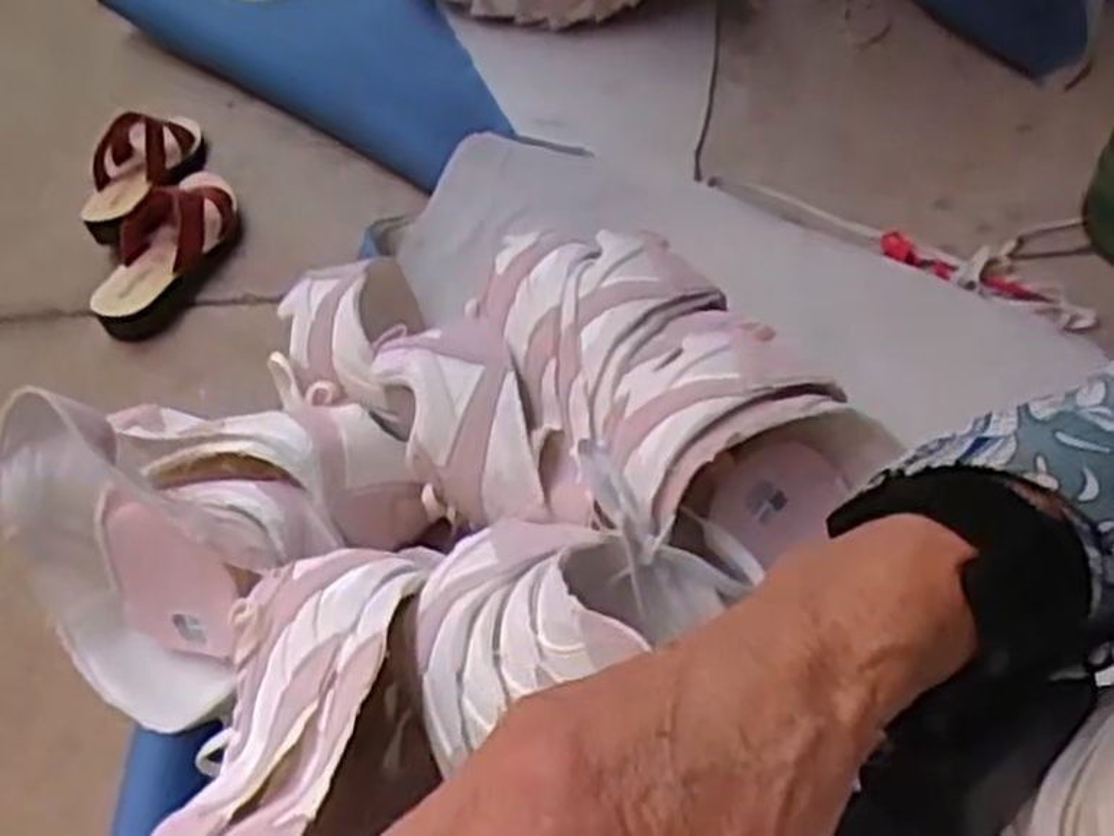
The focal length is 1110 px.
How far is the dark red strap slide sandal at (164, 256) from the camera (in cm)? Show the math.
Edges: (224, 179), (102, 326)
Real size ≈ 19.9 cm
Size in pixels = √((224 − 102)² + (326 − 179)²) = 191 px
Distance from the camera = focal length × real size / size in pixels = 1110 × 19.9 / 191 = 115.6 cm
